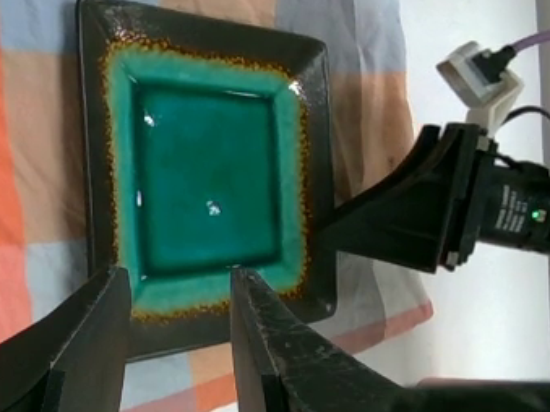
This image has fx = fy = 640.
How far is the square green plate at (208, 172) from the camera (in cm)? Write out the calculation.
True size ≈ 20.5 cm
Edge pixels: (201, 18), (215, 342)
Apparent size = sqrt((215 - 201)^2 + (342 - 18)^2) = 324 px
Distance from the camera = focal length * true size / apparent size = 640 * 20.5 / 324 = 40.5 cm
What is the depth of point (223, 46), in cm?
41.4
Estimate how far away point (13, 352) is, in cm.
9.3
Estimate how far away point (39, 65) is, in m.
0.34
